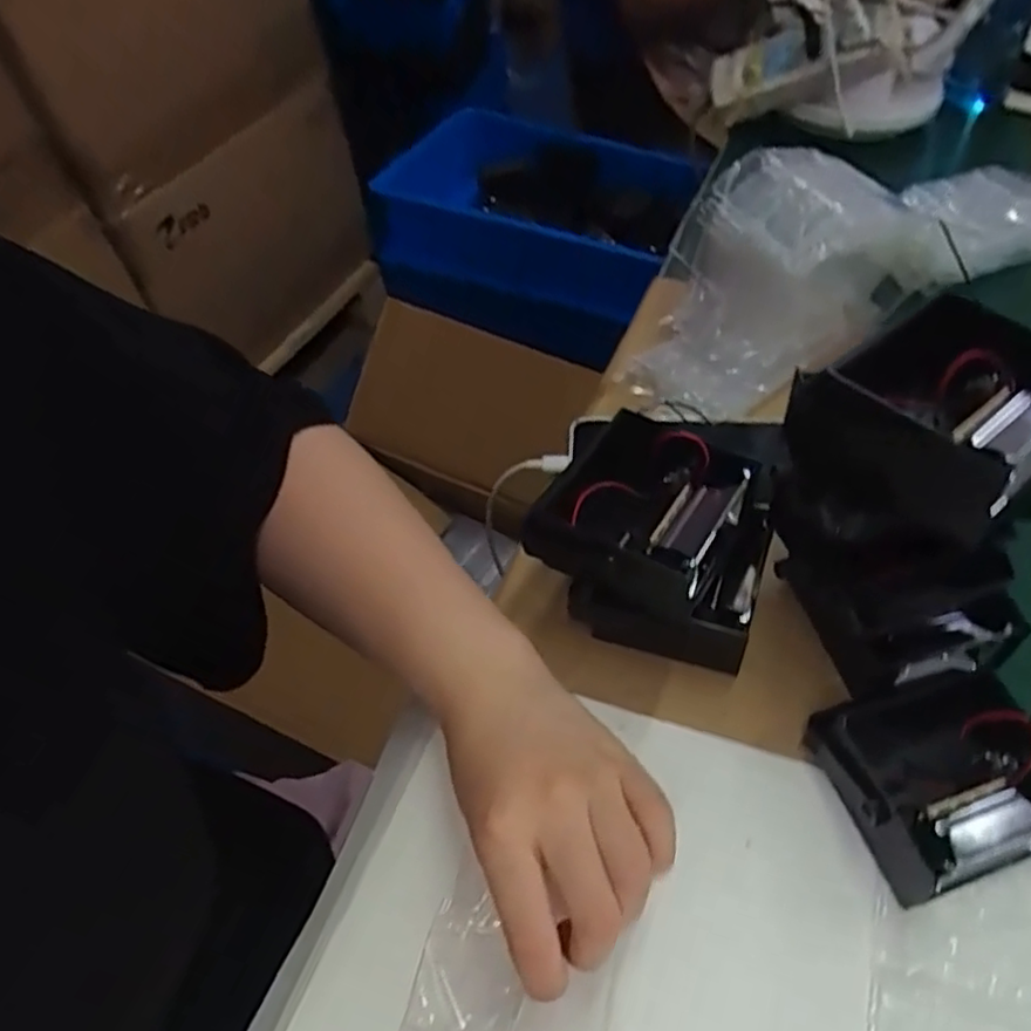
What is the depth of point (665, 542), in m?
0.359
